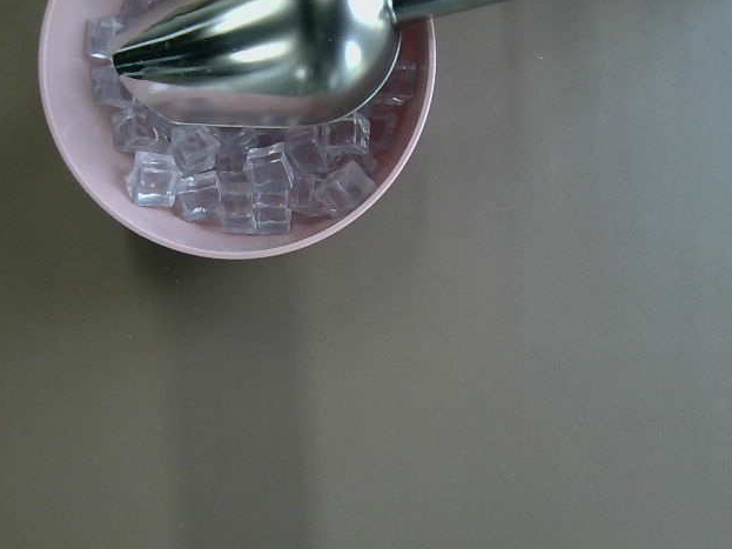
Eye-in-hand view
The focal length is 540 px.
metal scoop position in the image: 260,54
